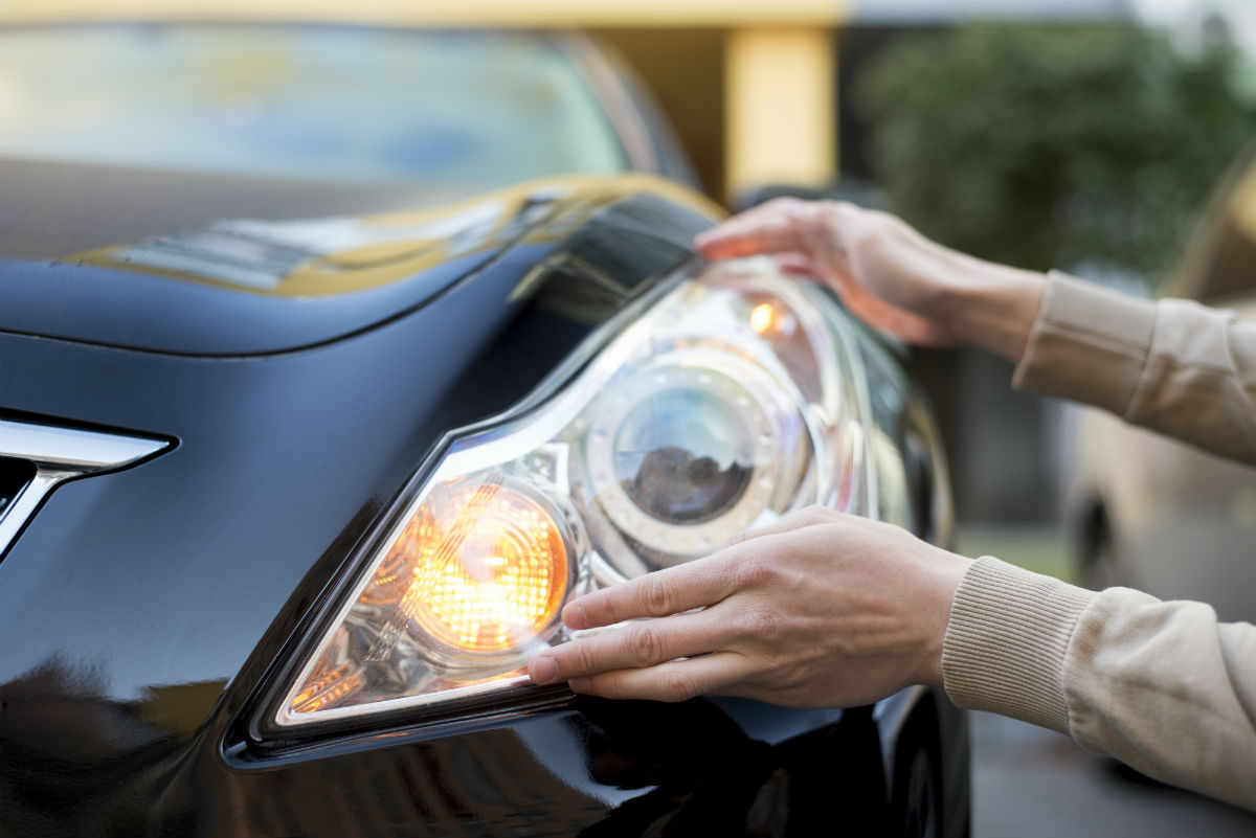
the spot at (1063, 370) rearward offset from the spot at (852, 412) (centimetres): 19
lens-to-ribbed knit cuff at (1011, 642) distance (centimetres): 75
the spot at (1159, 692) depth from viewpoint (centimetres): 72
the spot at (445, 434) range from camera (centimetres): 78
the headlight housing distance to camera (centimetres): 80
d(the spot at (1063, 370), the headlight housing at (599, 490)) (centimetres): 38
